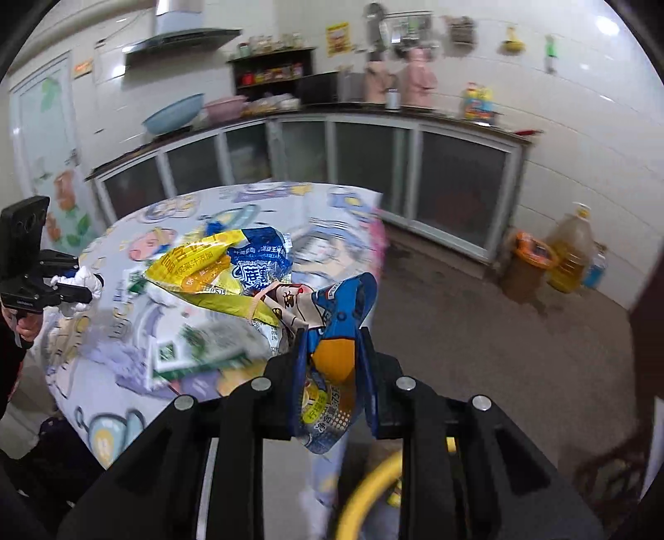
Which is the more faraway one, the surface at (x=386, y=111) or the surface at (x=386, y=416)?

surface at (x=386, y=111)

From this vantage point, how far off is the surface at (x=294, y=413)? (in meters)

0.072

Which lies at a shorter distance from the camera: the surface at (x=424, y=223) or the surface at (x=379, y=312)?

surface at (x=379, y=312)

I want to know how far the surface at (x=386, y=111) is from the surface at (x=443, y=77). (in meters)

0.610

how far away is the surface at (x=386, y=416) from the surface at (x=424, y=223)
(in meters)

1.335

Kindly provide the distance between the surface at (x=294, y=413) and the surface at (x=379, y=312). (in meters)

1.004

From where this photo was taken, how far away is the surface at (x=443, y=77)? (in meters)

1.154

